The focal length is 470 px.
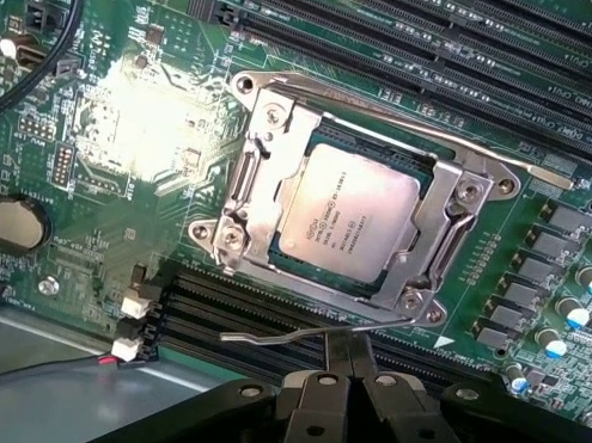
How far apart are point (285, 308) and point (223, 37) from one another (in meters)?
0.10

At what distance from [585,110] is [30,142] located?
0.19 m

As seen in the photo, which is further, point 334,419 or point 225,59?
point 225,59

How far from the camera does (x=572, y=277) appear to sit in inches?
6.55

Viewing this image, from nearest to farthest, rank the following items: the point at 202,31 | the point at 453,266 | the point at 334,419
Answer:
the point at 334,419, the point at 202,31, the point at 453,266

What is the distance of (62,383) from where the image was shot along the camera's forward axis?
175 millimetres

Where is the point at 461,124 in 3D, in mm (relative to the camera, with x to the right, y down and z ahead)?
(53, -31, 150)

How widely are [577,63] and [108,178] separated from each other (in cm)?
16.0

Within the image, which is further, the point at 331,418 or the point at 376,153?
the point at 376,153

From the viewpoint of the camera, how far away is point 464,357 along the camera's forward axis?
0.604 ft

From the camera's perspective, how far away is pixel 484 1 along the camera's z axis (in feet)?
0.44

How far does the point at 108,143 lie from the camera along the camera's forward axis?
0.545ft

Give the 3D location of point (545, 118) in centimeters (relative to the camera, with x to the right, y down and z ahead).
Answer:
(7.9, -3.3, 14.6)

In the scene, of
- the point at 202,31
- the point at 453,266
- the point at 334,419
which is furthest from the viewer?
the point at 453,266

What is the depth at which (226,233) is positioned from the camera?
16.8 cm

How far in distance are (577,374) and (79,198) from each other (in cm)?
20.4

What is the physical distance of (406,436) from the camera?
0.08 metres

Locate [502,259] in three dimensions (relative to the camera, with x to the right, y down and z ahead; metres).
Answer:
(0.074, 0.014, 0.167)

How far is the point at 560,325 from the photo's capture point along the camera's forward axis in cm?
17.4

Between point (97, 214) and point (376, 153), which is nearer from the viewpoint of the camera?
point (376, 153)

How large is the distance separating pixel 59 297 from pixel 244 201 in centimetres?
9.2

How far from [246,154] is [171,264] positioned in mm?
54

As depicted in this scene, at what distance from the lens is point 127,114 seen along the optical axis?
16.1 cm
